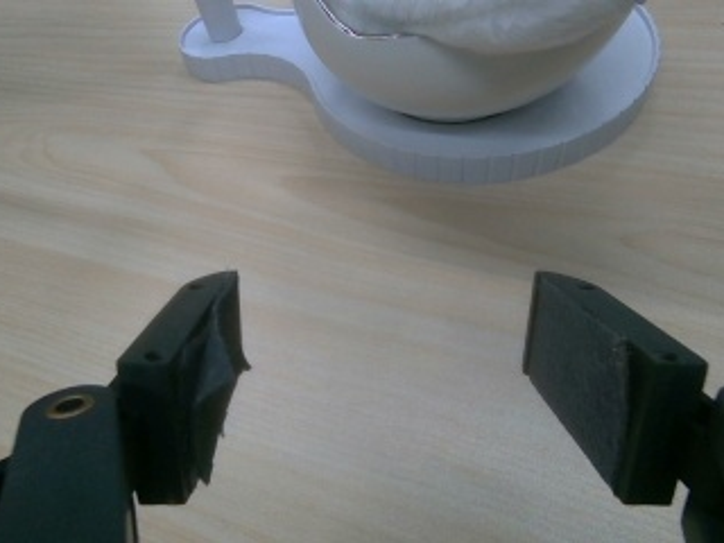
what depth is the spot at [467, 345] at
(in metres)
0.175
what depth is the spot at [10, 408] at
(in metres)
0.183
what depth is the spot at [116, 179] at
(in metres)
0.248
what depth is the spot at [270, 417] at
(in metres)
0.169
